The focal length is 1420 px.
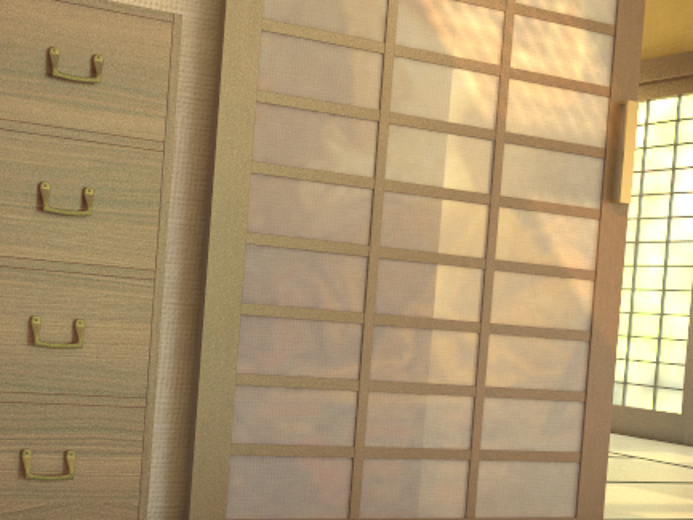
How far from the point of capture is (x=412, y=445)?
3884mm

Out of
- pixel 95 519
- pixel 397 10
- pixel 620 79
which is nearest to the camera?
pixel 95 519

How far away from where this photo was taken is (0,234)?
9.48 feet

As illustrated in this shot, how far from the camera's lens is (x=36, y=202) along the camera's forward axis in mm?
2923

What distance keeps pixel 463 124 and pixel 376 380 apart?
0.75m

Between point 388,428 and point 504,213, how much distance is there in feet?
2.30

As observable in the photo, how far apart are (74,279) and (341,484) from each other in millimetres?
1135

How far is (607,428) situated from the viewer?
4183 mm

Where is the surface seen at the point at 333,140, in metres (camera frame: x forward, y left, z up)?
(3.78, 0.03, 0.31)

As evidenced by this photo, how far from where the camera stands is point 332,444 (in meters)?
3.77

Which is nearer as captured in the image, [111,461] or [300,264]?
[111,461]

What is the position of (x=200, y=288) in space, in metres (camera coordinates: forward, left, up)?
(3.71, 0.37, -0.08)

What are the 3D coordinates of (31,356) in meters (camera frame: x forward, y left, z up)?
(2.92, 0.63, -0.20)

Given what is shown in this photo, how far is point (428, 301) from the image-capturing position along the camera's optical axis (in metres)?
3.91

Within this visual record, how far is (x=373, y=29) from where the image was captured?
383 centimetres

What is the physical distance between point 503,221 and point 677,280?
482cm

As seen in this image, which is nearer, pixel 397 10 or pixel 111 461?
pixel 111 461

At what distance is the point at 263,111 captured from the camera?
145 inches

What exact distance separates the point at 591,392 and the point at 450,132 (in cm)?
89

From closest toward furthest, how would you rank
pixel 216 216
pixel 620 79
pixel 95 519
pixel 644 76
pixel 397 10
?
pixel 95 519, pixel 216 216, pixel 397 10, pixel 620 79, pixel 644 76

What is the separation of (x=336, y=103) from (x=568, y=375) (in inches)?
42.0

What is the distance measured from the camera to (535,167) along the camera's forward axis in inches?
160

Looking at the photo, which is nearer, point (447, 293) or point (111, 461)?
point (111, 461)
